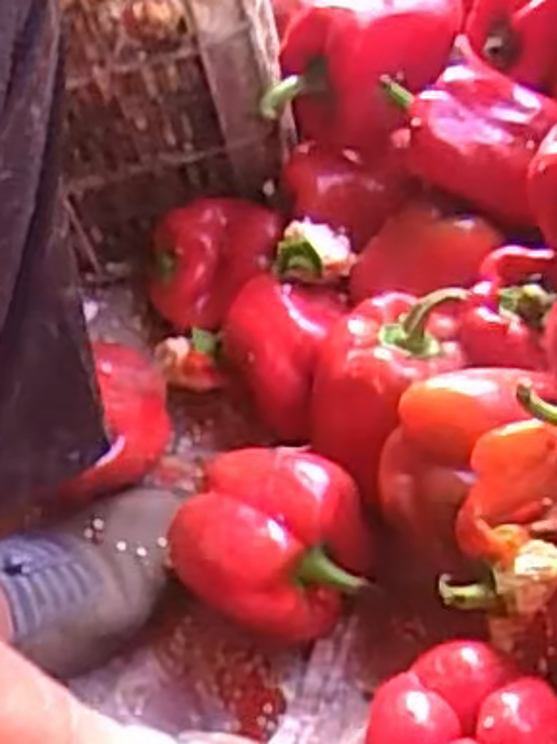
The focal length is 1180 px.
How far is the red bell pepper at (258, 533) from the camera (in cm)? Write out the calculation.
Edges: (167, 544), (372, 544)
Real size ≈ 11.0 cm
Size in the image = 372 - 167 = 205 px
Distance from the camera = focal length · real size / size in the image = 1180 · 11.0 / 205 = 63.3 cm
